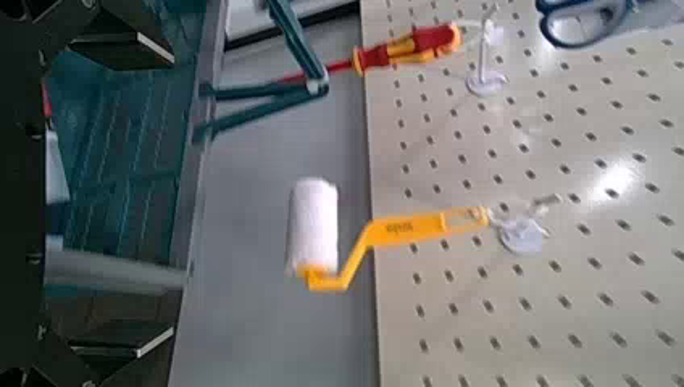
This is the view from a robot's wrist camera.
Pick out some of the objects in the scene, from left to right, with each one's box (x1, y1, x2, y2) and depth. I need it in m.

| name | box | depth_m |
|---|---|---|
| yellow paint roller | [286, 177, 489, 292] | 0.269 |
| beige pegboard | [361, 0, 684, 387] | 0.322 |
| white plastic hook | [466, 3, 508, 97] | 0.378 |
| white plastic hook | [490, 195, 561, 255] | 0.307 |

